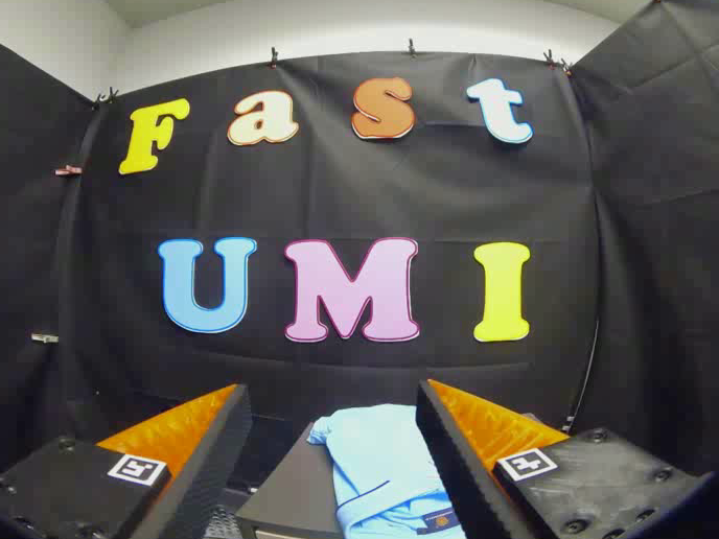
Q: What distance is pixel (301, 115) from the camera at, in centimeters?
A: 96.3 cm
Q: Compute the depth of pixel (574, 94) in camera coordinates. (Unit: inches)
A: 36.9 in
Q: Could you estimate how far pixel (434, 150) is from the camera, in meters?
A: 0.926 m
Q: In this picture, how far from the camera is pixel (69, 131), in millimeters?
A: 931 mm
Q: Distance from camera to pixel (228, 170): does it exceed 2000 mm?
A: no
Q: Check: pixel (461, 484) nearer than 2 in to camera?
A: no
